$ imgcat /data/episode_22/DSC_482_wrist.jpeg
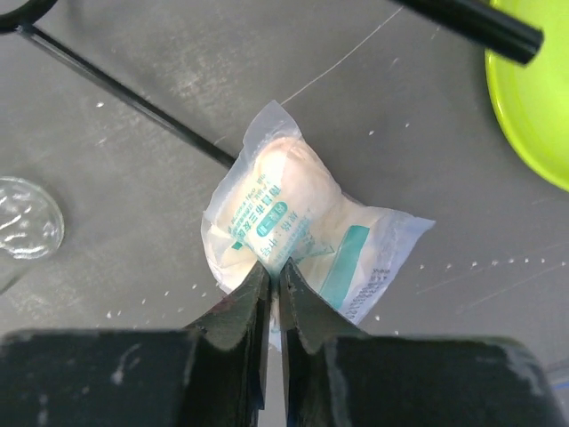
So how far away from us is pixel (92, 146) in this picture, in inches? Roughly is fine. approximately 6 inches
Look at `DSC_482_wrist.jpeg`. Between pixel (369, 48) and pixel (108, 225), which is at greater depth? pixel (108, 225)
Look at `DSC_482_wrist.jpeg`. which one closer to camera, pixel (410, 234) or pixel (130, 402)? pixel (130, 402)
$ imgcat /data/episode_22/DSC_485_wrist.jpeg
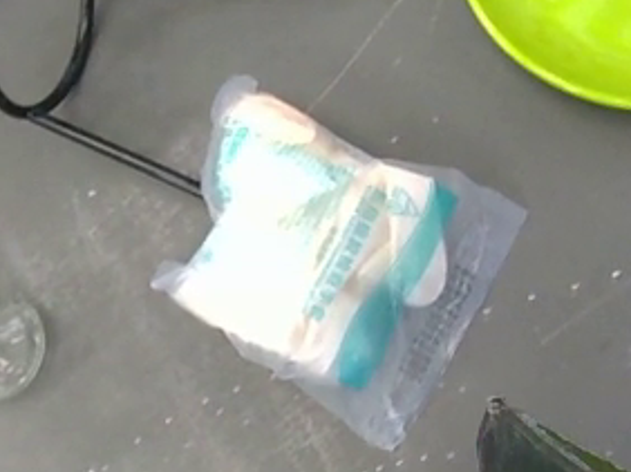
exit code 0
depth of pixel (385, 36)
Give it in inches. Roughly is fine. approximately 14 inches
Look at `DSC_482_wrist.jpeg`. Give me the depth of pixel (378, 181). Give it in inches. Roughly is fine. approximately 7 inches
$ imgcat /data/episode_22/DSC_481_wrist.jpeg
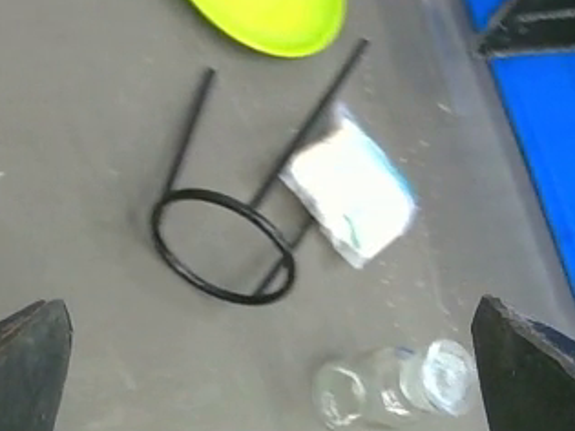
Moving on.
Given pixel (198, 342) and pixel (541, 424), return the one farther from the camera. pixel (198, 342)
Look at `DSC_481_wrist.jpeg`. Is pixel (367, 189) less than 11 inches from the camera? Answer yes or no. no
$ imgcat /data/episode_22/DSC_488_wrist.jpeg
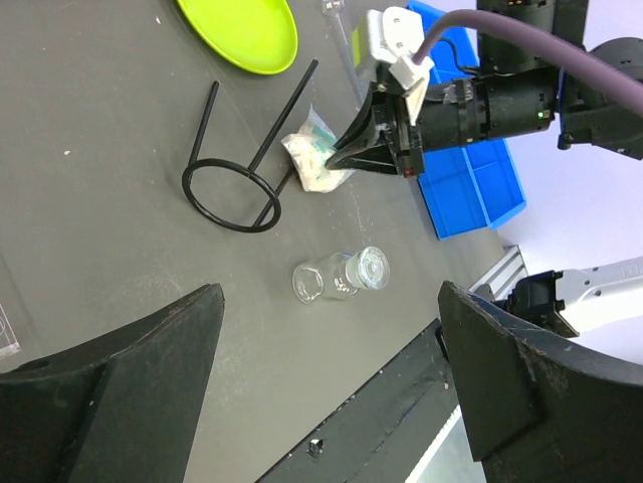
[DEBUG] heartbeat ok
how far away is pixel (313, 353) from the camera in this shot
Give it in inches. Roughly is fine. approximately 15 inches
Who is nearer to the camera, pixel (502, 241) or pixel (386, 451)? pixel (386, 451)
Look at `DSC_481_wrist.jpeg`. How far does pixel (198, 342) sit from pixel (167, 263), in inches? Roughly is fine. approximately 2 inches
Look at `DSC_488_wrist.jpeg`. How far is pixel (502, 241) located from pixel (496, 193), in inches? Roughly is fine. approximately 7 inches
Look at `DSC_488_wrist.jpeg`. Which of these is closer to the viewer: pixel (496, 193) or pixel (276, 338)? pixel (276, 338)
